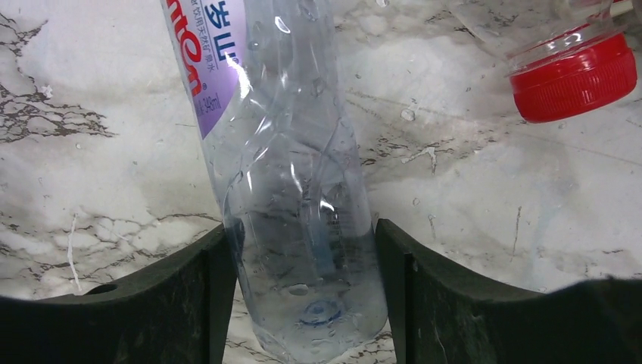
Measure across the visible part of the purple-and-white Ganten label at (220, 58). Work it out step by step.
True size ≈ 2.0 cm
Edge pixels: (185, 68), (244, 52)
Apparent size = sqrt((244 - 185)^2 + (68 - 52)^2) = 61 px
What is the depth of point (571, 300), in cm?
3.9
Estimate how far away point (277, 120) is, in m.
0.110
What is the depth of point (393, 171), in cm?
15.1
